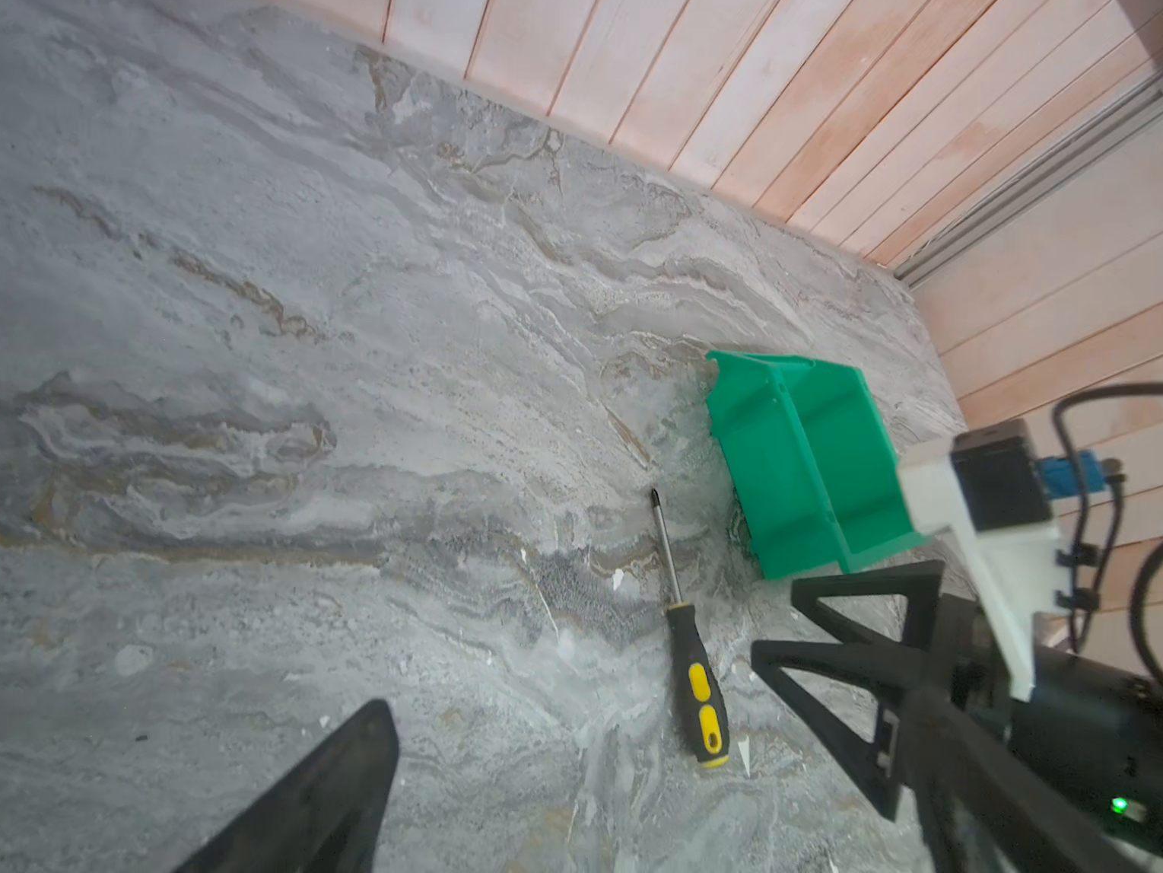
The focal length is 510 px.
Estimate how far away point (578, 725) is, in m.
0.274
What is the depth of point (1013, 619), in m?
0.196
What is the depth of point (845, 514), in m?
0.444
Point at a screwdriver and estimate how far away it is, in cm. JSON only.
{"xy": [697, 690], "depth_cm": 29.8}
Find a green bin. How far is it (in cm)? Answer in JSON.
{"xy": [798, 427], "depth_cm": 35.4}
